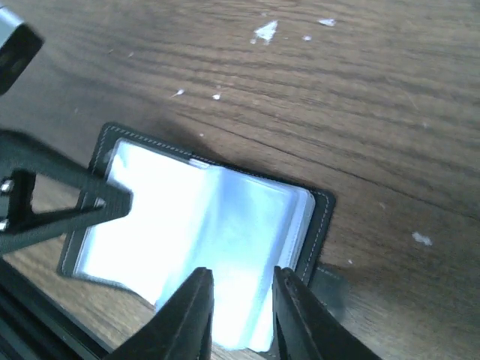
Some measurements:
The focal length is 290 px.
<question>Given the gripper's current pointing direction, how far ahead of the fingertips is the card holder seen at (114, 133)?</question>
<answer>4.8in.</answer>
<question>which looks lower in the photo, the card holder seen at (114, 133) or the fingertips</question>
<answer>The fingertips.</answer>
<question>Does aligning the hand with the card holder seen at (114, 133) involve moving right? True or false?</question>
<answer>false</answer>
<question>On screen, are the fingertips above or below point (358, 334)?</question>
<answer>Above.</answer>
